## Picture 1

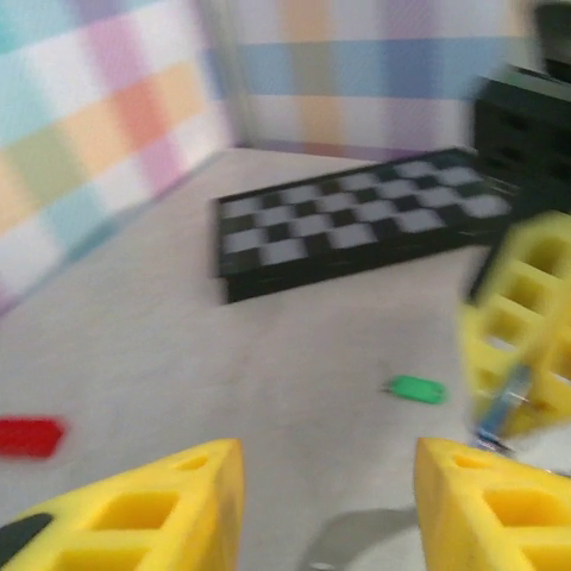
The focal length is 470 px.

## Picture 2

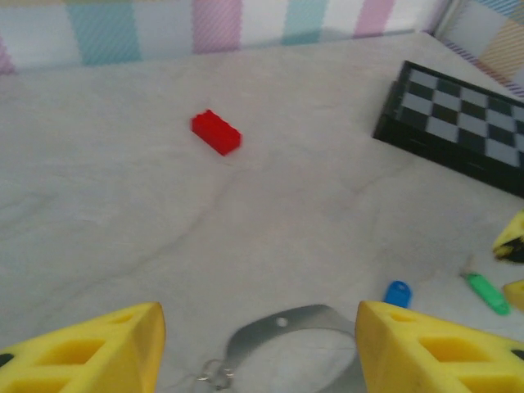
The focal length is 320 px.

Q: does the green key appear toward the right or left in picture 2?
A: right
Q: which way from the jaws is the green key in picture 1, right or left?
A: right
